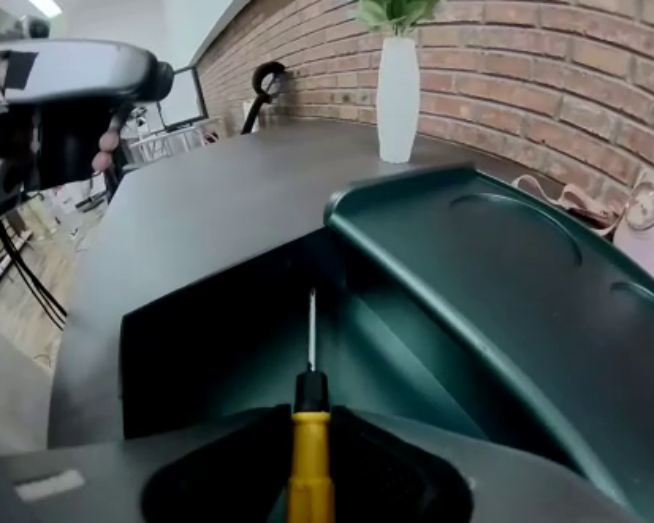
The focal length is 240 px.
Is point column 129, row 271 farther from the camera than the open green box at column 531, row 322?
yes
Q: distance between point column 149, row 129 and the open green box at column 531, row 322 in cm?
257.7 centimetres
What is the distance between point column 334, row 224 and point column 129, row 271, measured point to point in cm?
24.6 centimetres
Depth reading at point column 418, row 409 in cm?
11.1 centimetres
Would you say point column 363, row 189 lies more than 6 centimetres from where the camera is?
yes
